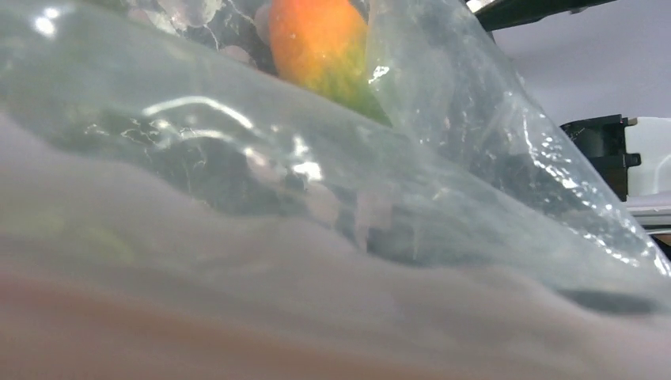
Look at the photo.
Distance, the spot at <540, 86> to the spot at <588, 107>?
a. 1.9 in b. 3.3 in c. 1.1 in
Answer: b
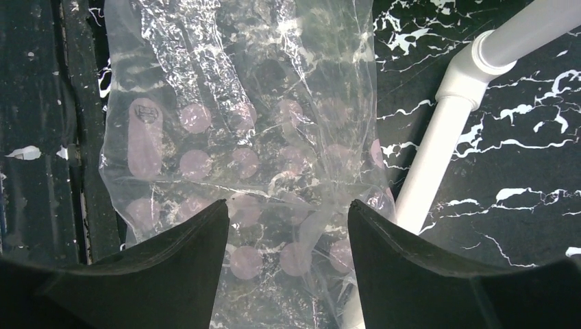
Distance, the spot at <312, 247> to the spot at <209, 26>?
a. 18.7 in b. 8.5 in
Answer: b
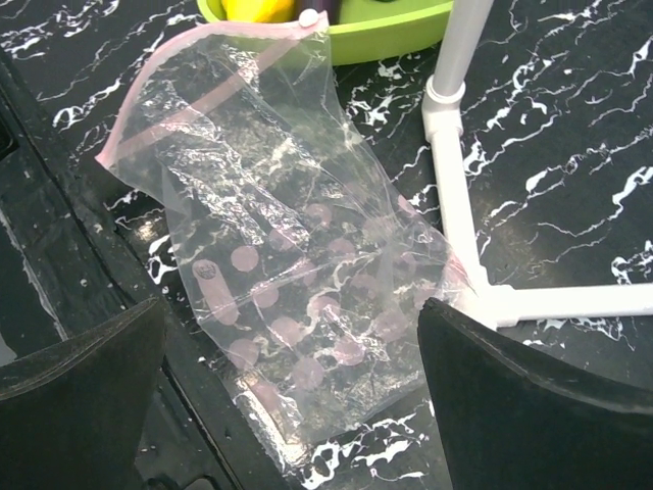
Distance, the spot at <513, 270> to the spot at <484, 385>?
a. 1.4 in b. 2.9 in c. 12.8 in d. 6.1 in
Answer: c
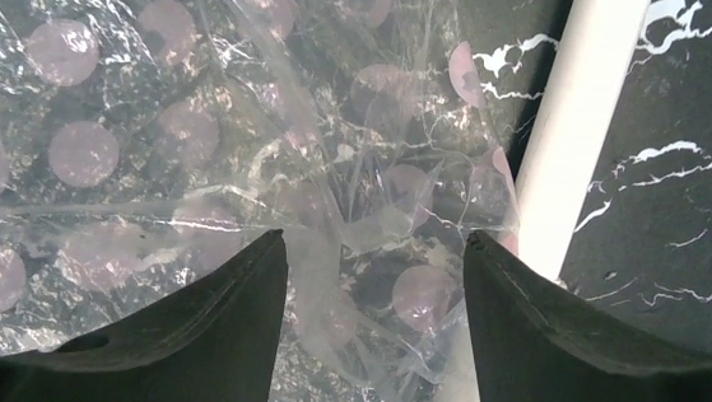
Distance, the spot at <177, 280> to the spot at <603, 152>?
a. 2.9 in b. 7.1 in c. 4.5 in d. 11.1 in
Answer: b
